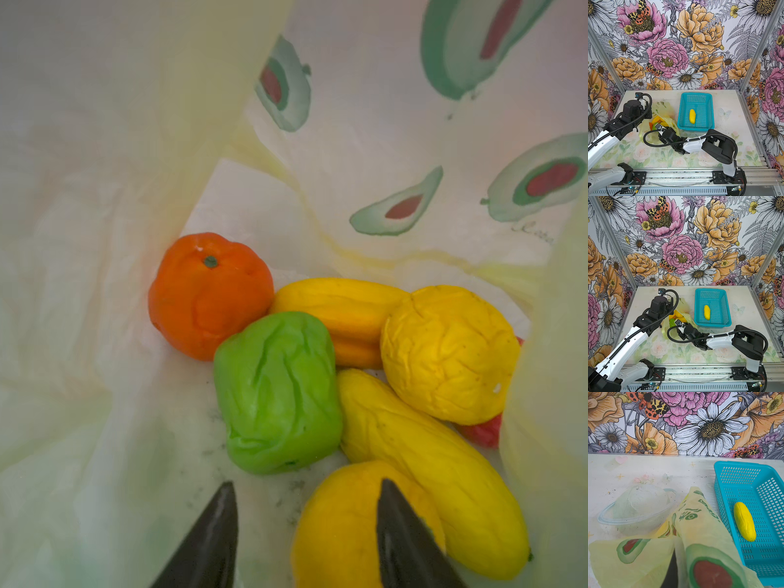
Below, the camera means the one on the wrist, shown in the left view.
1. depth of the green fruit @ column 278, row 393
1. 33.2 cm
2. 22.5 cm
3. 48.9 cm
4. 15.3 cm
4.
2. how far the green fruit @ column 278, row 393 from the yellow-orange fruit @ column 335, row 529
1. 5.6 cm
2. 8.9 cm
1.
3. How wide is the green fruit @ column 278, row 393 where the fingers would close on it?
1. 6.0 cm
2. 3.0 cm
1.
